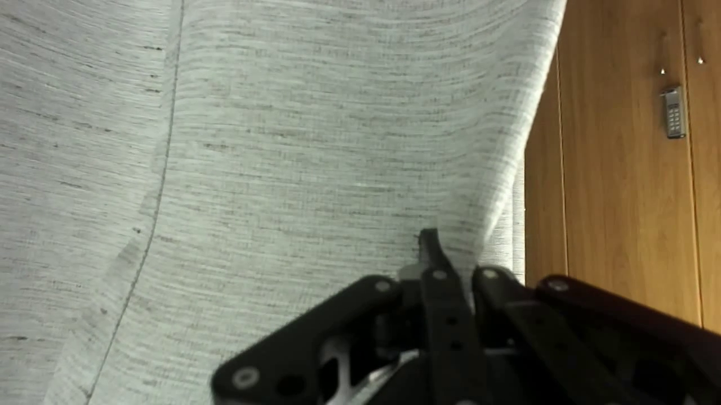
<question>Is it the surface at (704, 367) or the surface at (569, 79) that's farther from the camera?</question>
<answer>surface at (569, 79)</answer>
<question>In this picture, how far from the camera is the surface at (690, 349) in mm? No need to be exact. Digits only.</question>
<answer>94</answer>
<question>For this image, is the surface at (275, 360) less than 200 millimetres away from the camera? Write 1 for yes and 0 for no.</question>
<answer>1</answer>
